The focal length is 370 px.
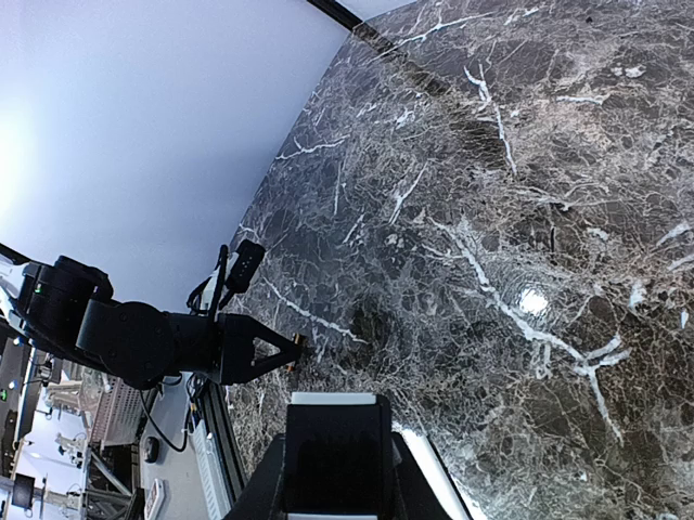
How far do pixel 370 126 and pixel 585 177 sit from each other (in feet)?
1.025

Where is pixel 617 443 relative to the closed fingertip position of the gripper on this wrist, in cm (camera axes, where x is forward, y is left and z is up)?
(4.1, -14.1, -4.0)

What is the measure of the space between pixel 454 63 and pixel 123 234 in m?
0.722

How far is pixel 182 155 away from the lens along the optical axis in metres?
0.717

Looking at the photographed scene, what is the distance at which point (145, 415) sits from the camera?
94.8cm

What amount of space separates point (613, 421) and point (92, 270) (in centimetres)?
39.7

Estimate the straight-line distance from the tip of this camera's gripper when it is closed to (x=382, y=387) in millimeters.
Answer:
200

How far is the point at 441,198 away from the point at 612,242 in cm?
15.8

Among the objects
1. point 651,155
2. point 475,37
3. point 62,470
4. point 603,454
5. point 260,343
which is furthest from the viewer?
point 62,470

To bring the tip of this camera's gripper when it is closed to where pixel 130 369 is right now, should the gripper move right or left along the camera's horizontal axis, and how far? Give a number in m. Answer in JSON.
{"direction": "left", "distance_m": 0.144}

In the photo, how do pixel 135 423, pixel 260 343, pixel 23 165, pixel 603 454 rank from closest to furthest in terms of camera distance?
1. pixel 603 454
2. pixel 260 343
3. pixel 23 165
4. pixel 135 423

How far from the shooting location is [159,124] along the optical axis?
0.676 metres

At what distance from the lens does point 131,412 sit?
0.923 metres

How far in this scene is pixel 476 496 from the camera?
7.23 inches

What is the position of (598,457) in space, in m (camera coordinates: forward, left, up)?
(0.139, -0.134, -0.100)

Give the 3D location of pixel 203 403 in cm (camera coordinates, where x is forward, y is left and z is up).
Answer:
(58.6, 23.1, -24.6)

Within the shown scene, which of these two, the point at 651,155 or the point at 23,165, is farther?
the point at 23,165

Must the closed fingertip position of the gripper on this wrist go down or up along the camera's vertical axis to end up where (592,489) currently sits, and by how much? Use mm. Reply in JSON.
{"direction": "down", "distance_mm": 64}

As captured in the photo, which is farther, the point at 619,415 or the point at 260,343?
the point at 260,343

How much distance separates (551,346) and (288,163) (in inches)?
22.69

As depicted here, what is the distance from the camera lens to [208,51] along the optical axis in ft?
2.179

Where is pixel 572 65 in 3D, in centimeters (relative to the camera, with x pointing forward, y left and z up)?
(23.2, -19.1, 15.9)

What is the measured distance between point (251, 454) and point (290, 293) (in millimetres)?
211

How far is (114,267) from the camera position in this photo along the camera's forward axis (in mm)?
744

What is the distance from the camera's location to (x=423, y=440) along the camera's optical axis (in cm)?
23.2

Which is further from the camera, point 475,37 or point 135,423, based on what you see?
point 135,423

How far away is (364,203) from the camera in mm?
409
